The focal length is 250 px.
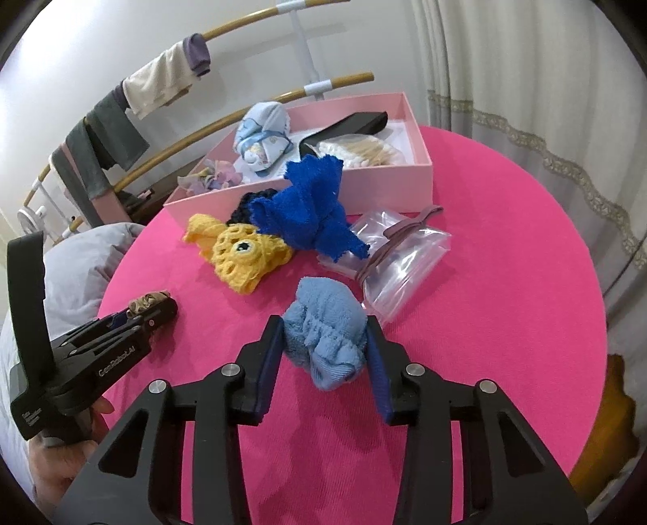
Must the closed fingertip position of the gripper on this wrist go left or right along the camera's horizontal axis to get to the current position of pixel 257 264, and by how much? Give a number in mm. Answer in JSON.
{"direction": "left", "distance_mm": 47}

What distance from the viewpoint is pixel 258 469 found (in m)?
0.105

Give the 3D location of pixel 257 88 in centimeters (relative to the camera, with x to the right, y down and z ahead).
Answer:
(-36.5, -98.8, 115.0)

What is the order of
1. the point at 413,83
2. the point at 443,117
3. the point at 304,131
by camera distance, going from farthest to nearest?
the point at 413,83
the point at 443,117
the point at 304,131

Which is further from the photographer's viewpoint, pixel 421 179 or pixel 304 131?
pixel 304 131

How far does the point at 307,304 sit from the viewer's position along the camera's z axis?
11.8 cm

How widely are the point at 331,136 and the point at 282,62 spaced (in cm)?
127.8

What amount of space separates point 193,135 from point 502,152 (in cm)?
148.5

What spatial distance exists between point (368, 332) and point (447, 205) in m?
0.151

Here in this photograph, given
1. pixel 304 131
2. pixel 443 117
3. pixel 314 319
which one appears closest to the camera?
pixel 314 319

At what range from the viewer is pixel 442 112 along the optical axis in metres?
1.117

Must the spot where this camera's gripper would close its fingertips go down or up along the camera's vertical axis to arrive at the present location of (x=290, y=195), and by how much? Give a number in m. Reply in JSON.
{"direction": "up", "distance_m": 0.076}

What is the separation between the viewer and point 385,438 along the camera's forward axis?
0.344ft

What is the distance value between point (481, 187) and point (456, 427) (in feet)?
0.686

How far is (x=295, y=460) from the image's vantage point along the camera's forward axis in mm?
106

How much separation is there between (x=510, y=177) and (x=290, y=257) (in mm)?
243

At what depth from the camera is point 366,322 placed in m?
0.113

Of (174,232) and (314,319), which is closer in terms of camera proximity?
(314,319)

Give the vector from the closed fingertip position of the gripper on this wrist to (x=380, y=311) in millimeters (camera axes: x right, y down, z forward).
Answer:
(34, -7, 13)

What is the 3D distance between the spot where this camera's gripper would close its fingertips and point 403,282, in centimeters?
5.5

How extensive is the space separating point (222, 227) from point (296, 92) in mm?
1059

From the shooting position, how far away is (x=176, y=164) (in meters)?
1.332

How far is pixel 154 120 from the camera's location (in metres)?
1.089

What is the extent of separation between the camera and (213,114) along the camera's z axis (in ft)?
3.919

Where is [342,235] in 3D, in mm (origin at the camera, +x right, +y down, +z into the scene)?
(13, -16, 155)

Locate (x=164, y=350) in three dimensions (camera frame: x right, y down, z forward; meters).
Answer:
(-0.135, 0.078, 0.175)

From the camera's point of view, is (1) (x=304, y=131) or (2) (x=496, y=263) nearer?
(2) (x=496, y=263)
